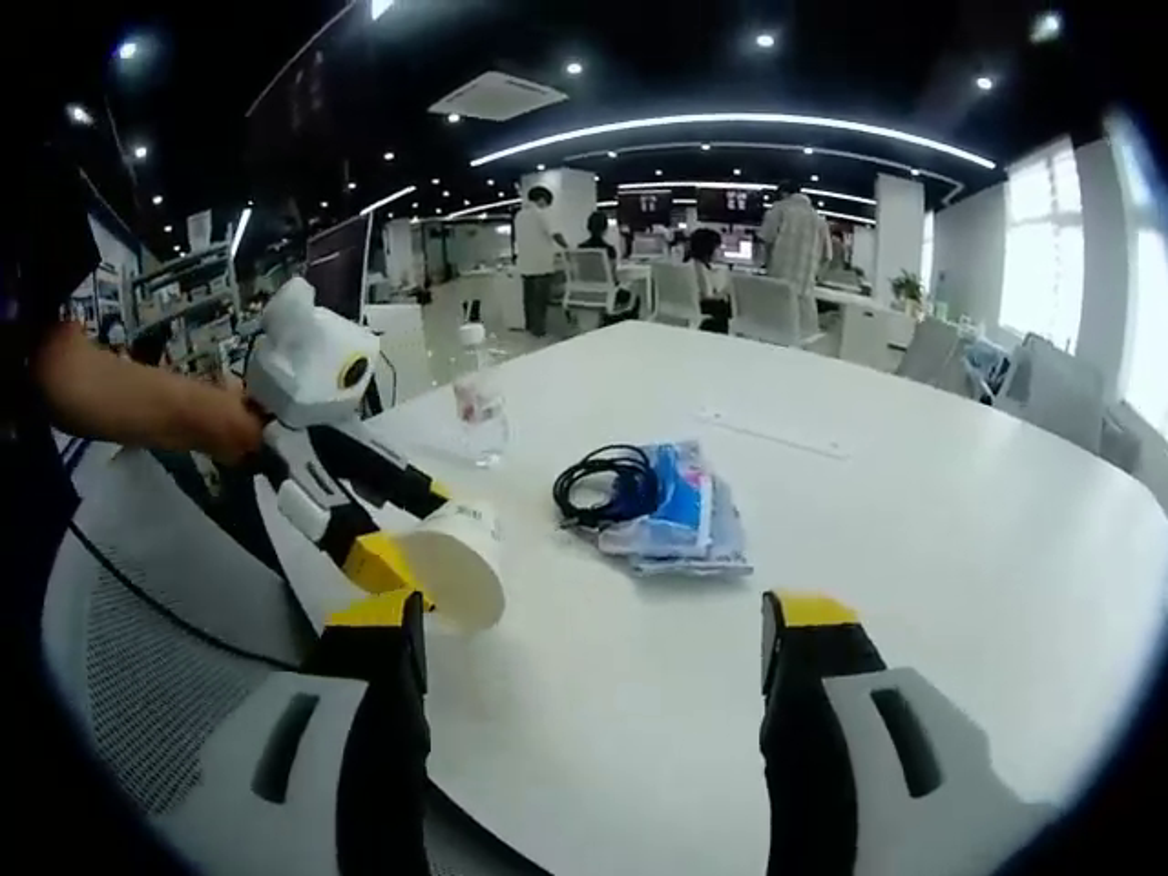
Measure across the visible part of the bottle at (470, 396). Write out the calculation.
Actual span ≈ 5.6 cm
Endpoints: (454, 399), (499, 391)
Span in the image = sqrt((499 - 454)^2 + (399 - 391)^2) = 46 px
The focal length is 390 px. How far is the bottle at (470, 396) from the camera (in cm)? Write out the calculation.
Depth = focal length * actual span / span in the image = 390 * 5.6 / 46 = 47.5 cm
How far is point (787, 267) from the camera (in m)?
2.232
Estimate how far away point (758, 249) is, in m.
2.779
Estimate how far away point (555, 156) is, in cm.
495.1
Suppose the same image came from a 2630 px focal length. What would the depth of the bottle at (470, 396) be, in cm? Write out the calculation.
Depth = focal length * actual span / span in the image = 2630 * 5.6 / 46 = 320.2 cm
